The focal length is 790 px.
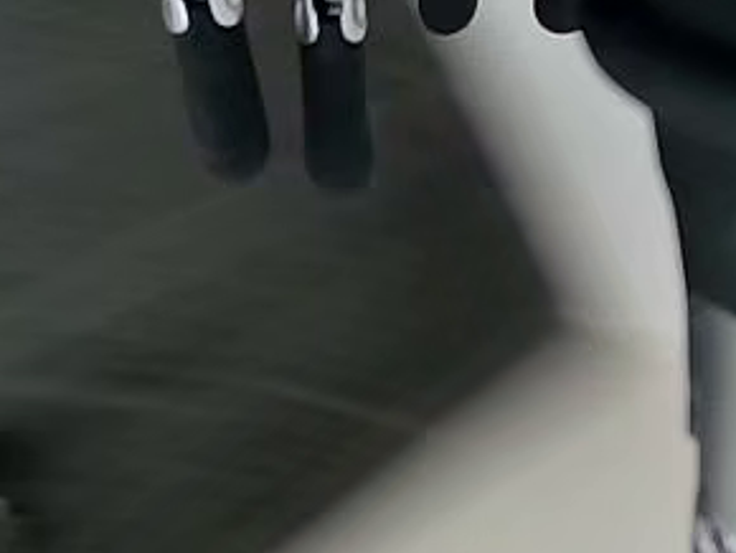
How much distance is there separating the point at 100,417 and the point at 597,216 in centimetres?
44.8

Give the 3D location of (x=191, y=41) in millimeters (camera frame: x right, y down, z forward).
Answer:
(-32, -43, 144)

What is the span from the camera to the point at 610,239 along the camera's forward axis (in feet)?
2.322

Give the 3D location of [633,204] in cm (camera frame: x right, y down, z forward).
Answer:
(22.9, -6.2, 65.8)

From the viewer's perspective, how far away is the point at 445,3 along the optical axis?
17.1 centimetres

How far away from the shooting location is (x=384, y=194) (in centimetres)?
76.4

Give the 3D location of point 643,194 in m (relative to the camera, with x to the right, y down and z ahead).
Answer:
(0.232, -0.069, 0.640)

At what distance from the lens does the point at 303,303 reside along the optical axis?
0.727 m

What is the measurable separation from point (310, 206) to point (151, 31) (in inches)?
7.90

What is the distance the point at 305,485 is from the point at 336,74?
0.638 metres

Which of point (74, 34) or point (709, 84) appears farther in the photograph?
point (74, 34)

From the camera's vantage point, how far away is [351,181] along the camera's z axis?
0.167m

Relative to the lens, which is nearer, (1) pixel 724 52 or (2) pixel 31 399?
(1) pixel 724 52

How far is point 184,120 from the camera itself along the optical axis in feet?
2.183

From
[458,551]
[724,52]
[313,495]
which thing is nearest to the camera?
[724,52]

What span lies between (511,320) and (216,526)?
1.161ft

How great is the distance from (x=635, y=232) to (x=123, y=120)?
439mm

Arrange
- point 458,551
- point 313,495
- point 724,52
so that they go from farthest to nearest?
point 313,495
point 458,551
point 724,52

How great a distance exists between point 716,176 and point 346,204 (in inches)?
26.72

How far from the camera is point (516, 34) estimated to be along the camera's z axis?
66.2 cm

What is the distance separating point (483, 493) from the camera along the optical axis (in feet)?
2.005

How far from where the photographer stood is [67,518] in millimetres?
646

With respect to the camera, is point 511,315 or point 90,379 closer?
point 90,379
